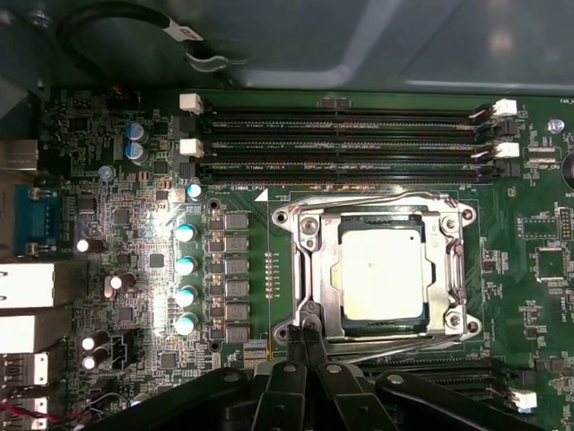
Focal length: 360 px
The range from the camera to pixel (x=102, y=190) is 16.9 centimeters.
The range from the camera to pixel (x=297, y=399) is 9.0 centimeters.
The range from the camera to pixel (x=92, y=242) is 15.9 centimeters.
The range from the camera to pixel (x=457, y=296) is 17.3 centimeters.
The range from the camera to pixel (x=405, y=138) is 17.8 centimeters.
